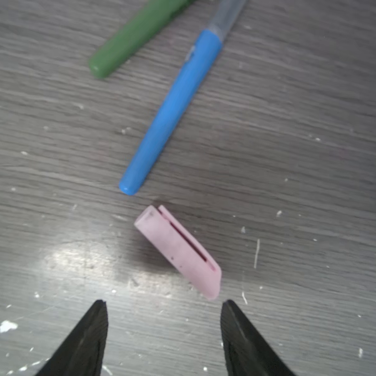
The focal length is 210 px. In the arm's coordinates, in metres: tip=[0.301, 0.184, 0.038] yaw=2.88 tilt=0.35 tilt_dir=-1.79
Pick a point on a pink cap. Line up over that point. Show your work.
Pink cap: at (178, 252)
Where the gripper would land: (170, 277)
Offset right in the picture ~ 0.004 m
Offset up in the picture ~ 0.015 m
Picture right, in the arm's axes = (cos(yaw), sin(yaw)) = (cos(2.88), sin(2.88)) = (-0.966, 0.259)
Picture up, in the arm's axes = (-sin(yaw), cos(yaw)) = (-0.259, -0.966)
Move = offset right * picture right + offset up * picture up = 0.004 * (-0.966, 0.259) + 0.015 * (-0.259, -0.966) = (-0.008, -0.013) m
Goal = tip + move = (0.301, 0.184) + (-0.008, -0.013) = (0.293, 0.171) m
Distance to move = sqrt((-0.008)**2 + (-0.013)**2) = 0.015 m
Lined up already (within 0.02 m)? 0.015 < 0.02, so yes
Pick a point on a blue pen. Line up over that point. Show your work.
Blue pen: at (171, 107)
Where the gripper would land: (170, 277)
Offset right in the picture ~ 0.000 m
Offset up in the picture ~ 0.086 m
Picture right, in the arm's axes = (cos(yaw), sin(yaw)) = (cos(2.88), sin(2.88)) = (-0.966, 0.259)
Picture up, in the arm's axes = (-sin(yaw), cos(yaw)) = (-0.259, -0.966)
Move = offset right * picture right + offset up * picture up = 0.000 * (-0.966, 0.259) + 0.086 * (-0.259, -0.966) = (-0.022, -0.083) m
Goal = tip + move = (0.301, 0.184) + (-0.022, -0.083) = (0.279, 0.101) m
Distance to move = sqrt((-0.022)**2 + (-0.083)**2) = 0.086 m
Lined up already (within 0.02 m)? 0.086 >= 0.02, so no
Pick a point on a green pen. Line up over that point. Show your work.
Green pen: at (135, 36)
Where the gripper would land: (170, 277)
Offset right in the picture ~ -0.017 m
Offset up in the picture ~ 0.118 m
Picture right, in the arm's axes = (cos(yaw), sin(yaw)) = (cos(2.88), sin(2.88)) = (-0.966, 0.259)
Picture up, in the arm's axes = (-sin(yaw), cos(yaw)) = (-0.259, -0.966)
Move = offset right * picture right + offset up * picture up = -0.017 * (-0.966, 0.259) + 0.118 * (-0.259, -0.966) = (-0.014, -0.118) m
Goal = tip + move = (0.301, 0.184) + (-0.014, -0.118) = (0.287, 0.066) m
Distance to move = sqrt((-0.014)**2 + (-0.118)**2) = 0.119 m
Lined up already (within 0.02 m)? 0.119 >= 0.02, so no
